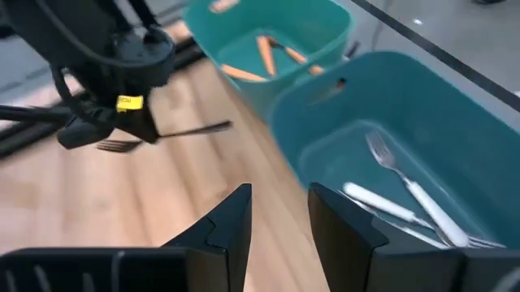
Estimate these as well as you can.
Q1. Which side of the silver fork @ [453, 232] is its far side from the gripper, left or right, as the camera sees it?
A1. Right.

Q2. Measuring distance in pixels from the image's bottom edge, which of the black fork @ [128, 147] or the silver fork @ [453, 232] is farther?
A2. The black fork.

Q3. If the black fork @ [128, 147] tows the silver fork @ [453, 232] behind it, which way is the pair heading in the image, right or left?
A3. Left.

